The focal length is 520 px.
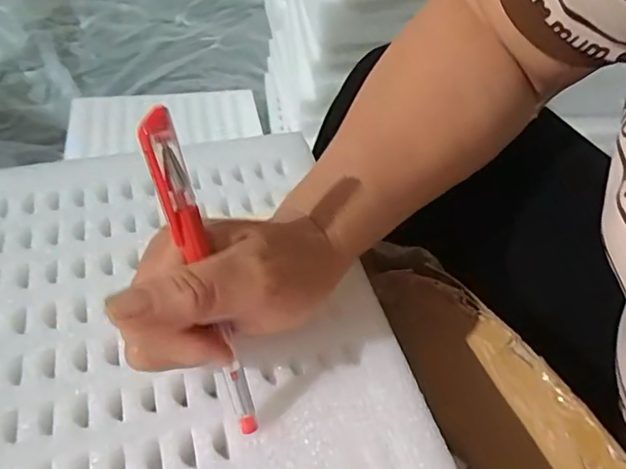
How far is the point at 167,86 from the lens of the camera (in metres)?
1.096

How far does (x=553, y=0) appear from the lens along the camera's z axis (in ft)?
0.817

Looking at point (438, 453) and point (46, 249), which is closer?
point (438, 453)

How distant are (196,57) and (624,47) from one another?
1.044m

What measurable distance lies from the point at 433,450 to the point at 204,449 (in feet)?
0.355

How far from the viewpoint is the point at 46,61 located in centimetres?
107.1

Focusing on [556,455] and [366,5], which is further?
[366,5]

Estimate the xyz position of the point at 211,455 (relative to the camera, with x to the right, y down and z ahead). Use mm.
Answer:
(-47, 101, 238)

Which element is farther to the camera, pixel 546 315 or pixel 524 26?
pixel 546 315

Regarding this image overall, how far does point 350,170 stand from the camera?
10.74 inches

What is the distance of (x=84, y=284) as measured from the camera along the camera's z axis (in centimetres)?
29.5

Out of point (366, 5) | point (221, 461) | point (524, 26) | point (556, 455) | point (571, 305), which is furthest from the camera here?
point (366, 5)

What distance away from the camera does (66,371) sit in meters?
0.260

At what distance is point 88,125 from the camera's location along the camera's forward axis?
0.941 meters

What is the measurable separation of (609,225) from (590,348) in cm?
19.8

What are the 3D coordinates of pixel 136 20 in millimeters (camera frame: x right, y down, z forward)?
(-418, -506, 1234)

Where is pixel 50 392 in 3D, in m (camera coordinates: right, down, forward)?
(-0.127, 0.076, 0.252)

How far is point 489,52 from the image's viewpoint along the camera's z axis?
0.970 ft

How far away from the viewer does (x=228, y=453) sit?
0.240 m

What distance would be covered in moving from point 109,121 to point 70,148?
8.3 cm

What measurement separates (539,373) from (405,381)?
0.100m

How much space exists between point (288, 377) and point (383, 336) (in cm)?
5.8

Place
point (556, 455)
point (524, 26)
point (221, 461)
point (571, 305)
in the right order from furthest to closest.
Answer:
point (571, 305)
point (556, 455)
point (524, 26)
point (221, 461)
